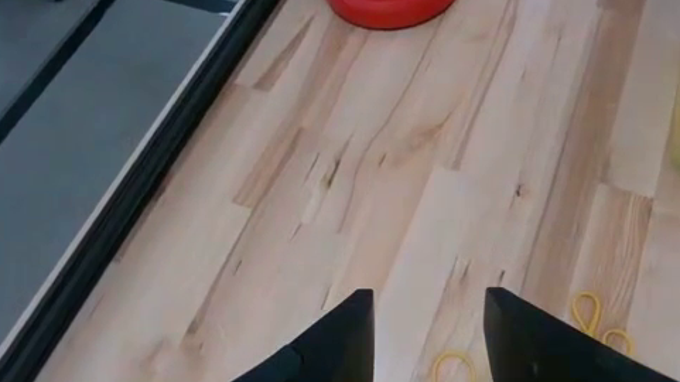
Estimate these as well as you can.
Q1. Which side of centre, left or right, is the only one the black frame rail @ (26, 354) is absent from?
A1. Right.

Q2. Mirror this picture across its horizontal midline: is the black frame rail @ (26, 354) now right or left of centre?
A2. Left.

